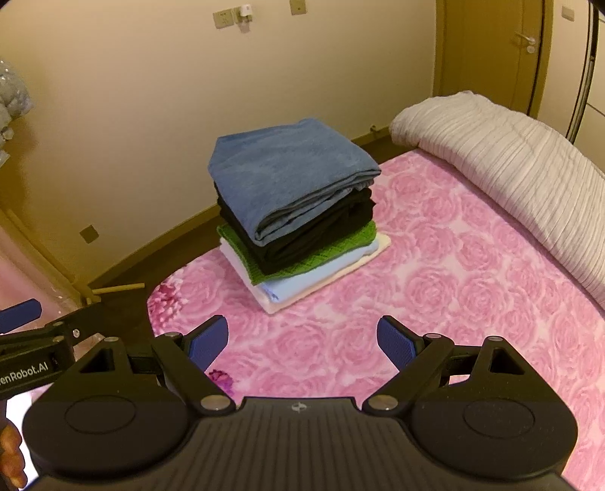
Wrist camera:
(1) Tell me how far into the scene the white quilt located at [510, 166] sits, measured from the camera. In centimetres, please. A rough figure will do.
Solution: 59 centimetres
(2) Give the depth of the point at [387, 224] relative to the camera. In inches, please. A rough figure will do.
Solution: 26 inches
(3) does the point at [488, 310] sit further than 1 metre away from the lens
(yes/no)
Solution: No
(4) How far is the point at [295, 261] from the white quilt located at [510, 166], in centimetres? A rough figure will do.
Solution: 65 centimetres
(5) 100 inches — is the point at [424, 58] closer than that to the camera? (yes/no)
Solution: Yes
